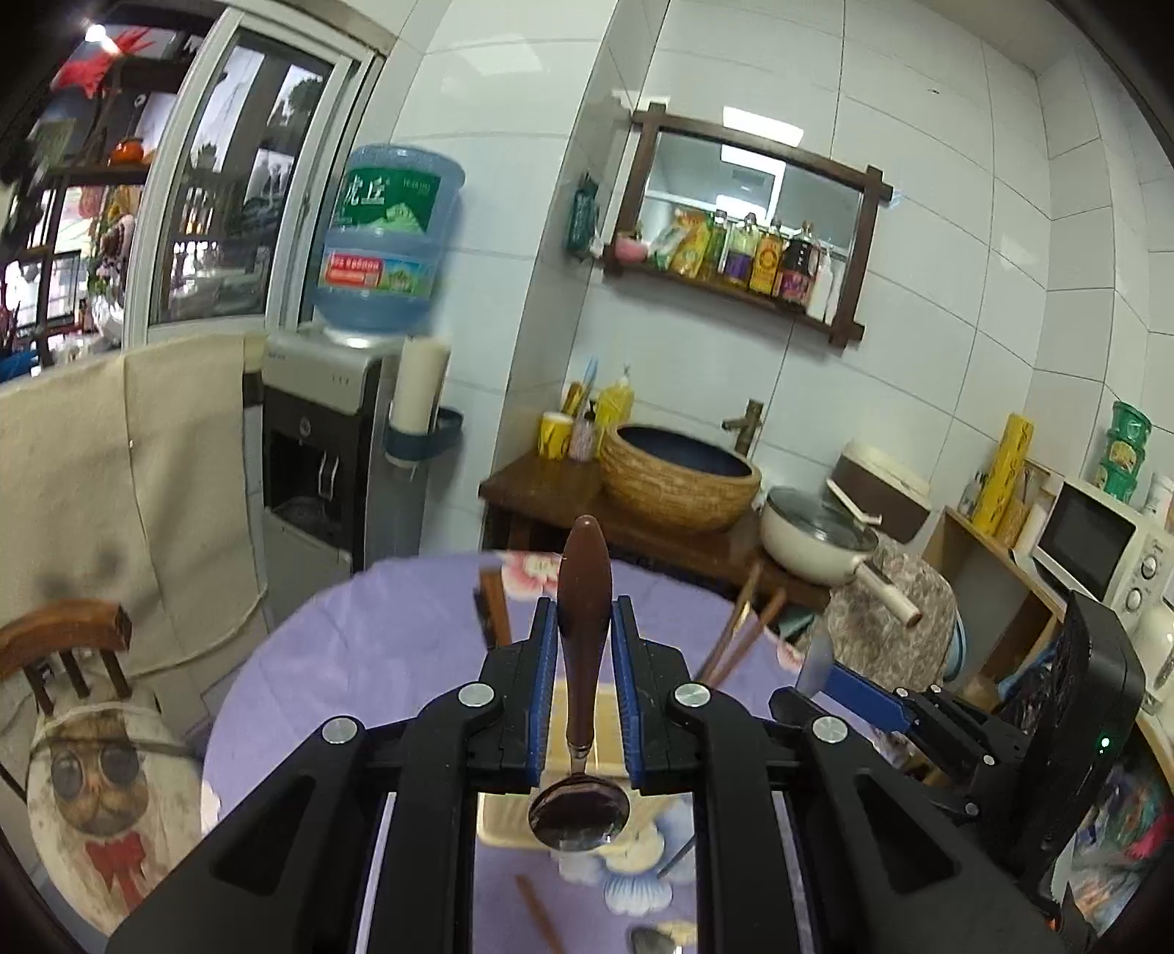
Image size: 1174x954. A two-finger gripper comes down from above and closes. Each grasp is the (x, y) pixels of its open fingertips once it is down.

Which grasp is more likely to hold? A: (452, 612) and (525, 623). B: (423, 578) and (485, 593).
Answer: A

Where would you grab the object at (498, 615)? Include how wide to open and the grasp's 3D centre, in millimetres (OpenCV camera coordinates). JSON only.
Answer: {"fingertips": [[455, 611], [522, 625]], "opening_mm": 43, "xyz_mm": [-61, 78, 269]}

